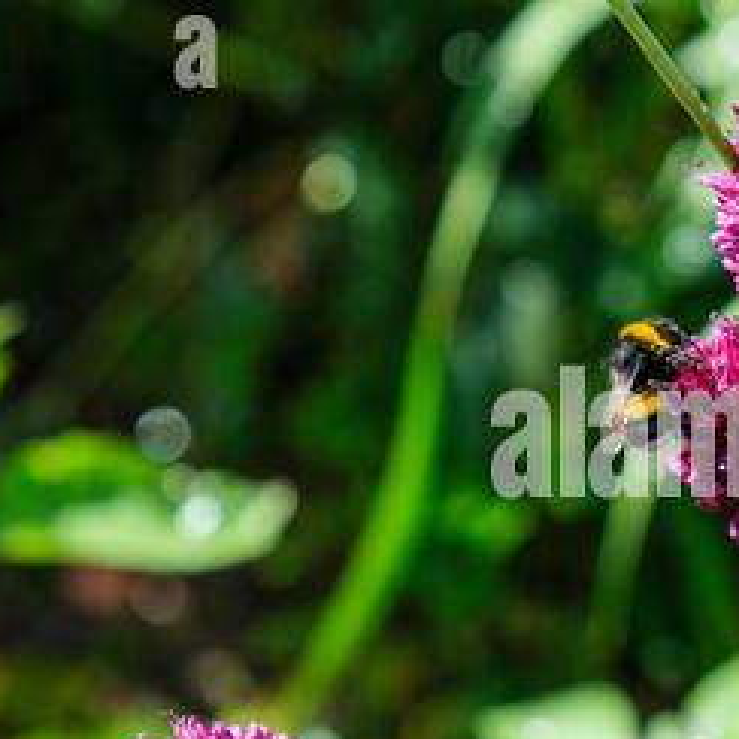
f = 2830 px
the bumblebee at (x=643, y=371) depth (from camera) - 12.4 in
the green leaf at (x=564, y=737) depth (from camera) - 19.5 in
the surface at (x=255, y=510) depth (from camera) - 19.3 in
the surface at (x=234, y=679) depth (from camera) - 24.2 in
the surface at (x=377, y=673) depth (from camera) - 23.8 in
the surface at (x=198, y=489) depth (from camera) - 19.7 in
